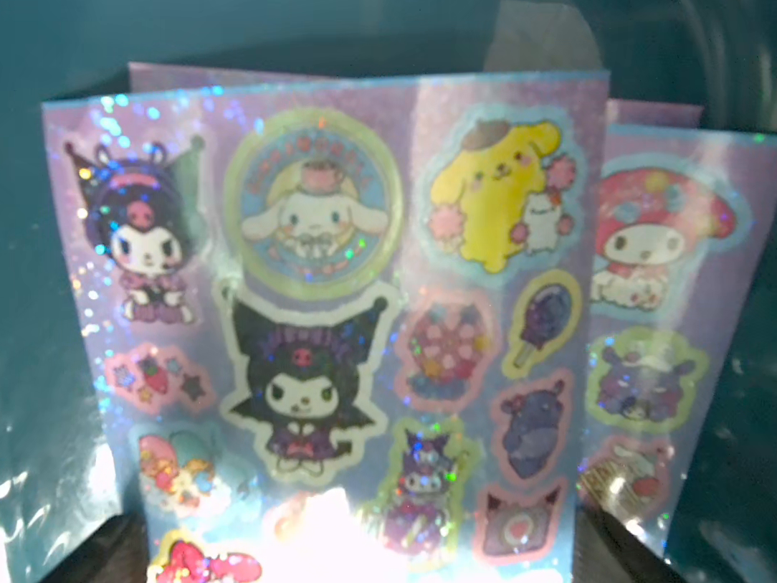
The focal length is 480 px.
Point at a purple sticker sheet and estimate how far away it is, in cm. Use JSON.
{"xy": [329, 254], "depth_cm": 7.6}
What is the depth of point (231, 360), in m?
0.082
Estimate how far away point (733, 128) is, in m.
0.082
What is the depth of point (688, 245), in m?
0.084
